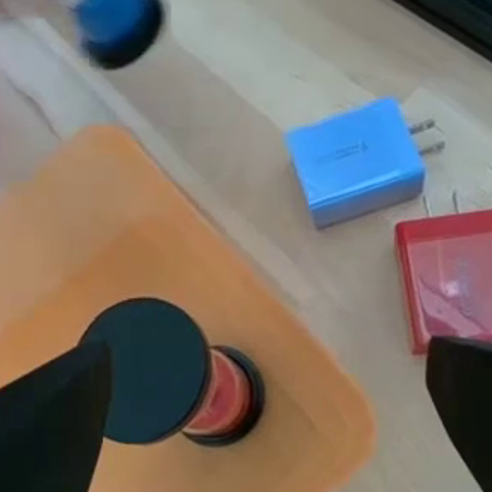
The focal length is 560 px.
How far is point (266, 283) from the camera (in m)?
0.281
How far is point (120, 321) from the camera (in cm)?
18.5
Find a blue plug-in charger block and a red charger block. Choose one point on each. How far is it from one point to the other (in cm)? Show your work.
Blue plug-in charger block: at (357, 160), depth: about 26.0 cm
Red charger block: at (463, 294), depth: about 23.0 cm
Difference across the image: about 7.1 cm
Depth difference = 26.0 - 23.0 = 3.0 cm
Straight-line distance = sqrt(difference across the image^2 + depth difference^2) = sqrt(7.1^2 + 3.0^2) = 7.7 cm
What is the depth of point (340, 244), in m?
0.278
